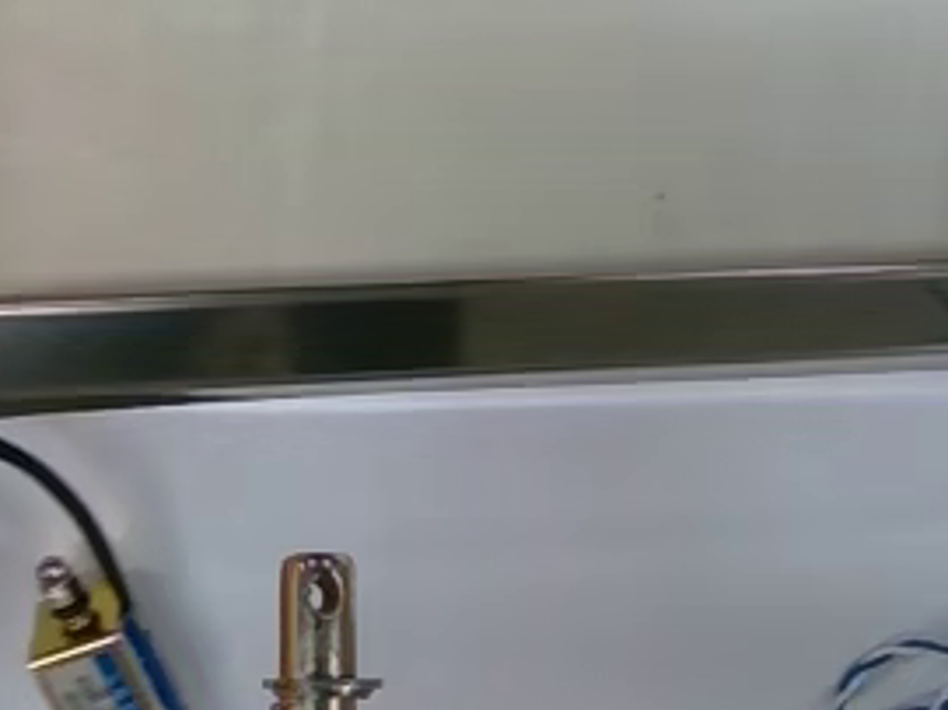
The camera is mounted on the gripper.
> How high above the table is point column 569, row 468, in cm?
0.0 centimeters
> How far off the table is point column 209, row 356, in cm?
2.9 centimeters
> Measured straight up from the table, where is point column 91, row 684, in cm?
1.9 centimeters
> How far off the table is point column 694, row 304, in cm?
3.0 centimeters
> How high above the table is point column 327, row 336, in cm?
2.9 centimeters
